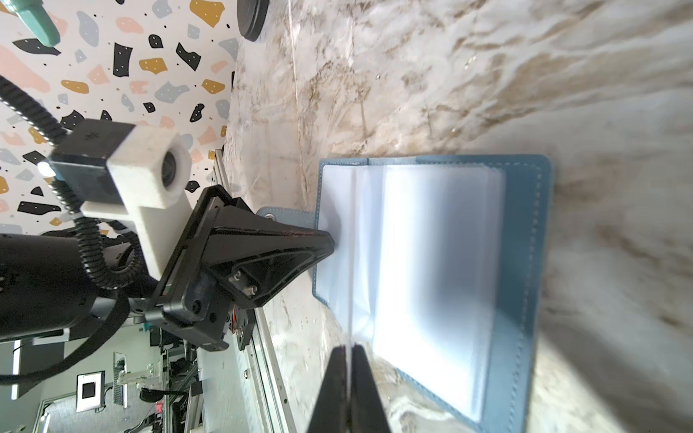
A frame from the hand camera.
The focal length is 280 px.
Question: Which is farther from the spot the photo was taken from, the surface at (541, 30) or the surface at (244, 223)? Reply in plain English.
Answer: Between the surface at (541, 30) and the surface at (244, 223), the more distant from the lens is the surface at (244, 223).

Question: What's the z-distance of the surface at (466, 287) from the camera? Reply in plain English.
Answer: The surface at (466, 287) is at a depth of 12.0 cm.

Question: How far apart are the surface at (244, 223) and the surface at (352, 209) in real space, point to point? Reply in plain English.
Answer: The estimated distance from the surface at (352, 209) to the surface at (244, 223) is 7.4 cm.

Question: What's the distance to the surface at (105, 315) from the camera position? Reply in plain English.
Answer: The surface at (105, 315) lies at roughly 20.7 cm from the camera.

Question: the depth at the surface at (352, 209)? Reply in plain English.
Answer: The z-distance from the camera to the surface at (352, 209) is 18.2 cm.

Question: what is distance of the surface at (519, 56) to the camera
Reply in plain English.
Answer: The distance from the camera to the surface at (519, 56) is 10.3 cm.

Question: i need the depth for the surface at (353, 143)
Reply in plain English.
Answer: The distance between the lens and the surface at (353, 143) is 19.3 cm.

